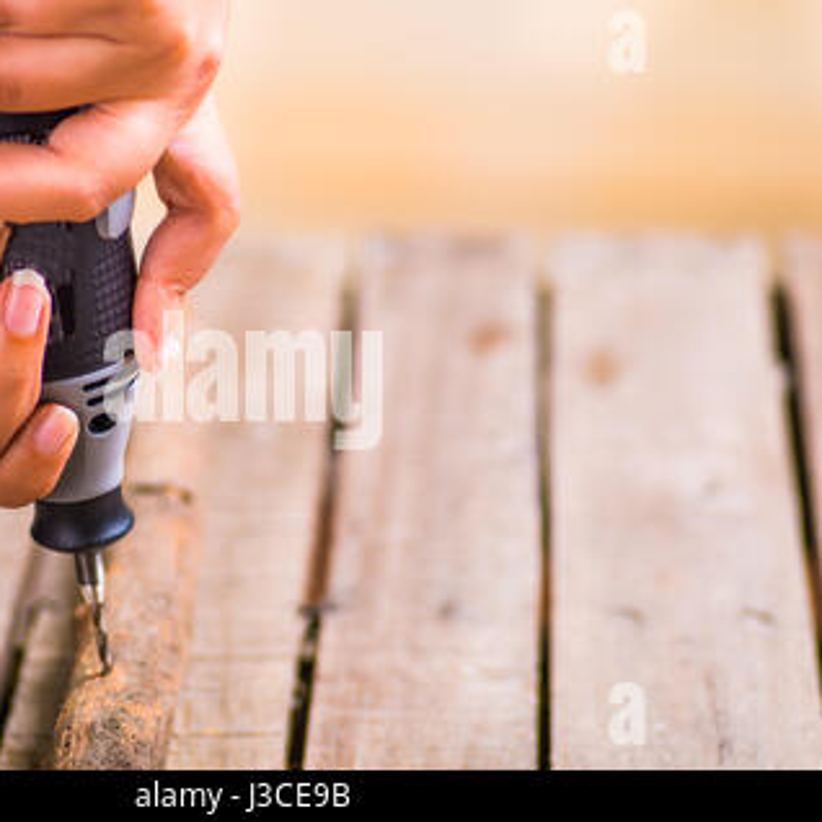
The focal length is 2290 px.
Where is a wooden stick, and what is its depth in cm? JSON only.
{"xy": [135, 644], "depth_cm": 68.4}
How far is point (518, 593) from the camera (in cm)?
72.9
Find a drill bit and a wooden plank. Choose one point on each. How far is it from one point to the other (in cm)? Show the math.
Drill bit: at (94, 600), depth ≈ 64.7 cm
Wooden plank: at (435, 523), depth ≈ 76.0 cm
Offset across the image ≈ 10.7 cm
Depth offset = 76.0 - 64.7 = 11.3 cm
Distance = √(offset across the image² + depth offset²) = √(10.7² + 11.3²) = 15.6 cm
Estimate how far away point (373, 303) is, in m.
0.872
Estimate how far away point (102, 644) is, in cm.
66.8
